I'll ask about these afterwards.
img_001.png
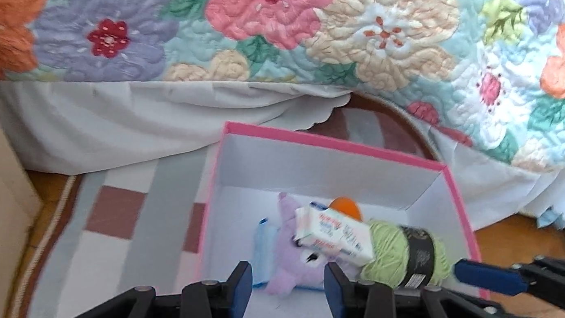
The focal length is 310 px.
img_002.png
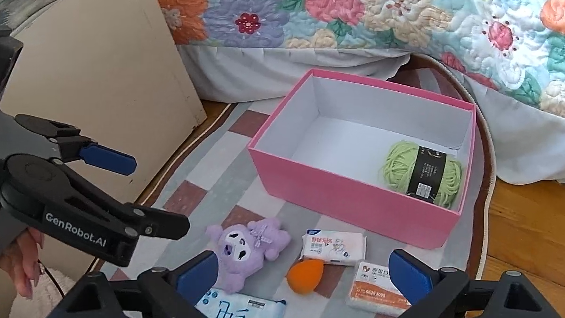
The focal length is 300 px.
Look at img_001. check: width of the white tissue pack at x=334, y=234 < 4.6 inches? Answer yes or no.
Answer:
Yes.
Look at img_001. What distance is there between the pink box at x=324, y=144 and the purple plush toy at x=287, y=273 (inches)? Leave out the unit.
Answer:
5.7
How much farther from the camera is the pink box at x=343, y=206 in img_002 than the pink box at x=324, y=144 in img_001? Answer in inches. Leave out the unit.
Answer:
2.2
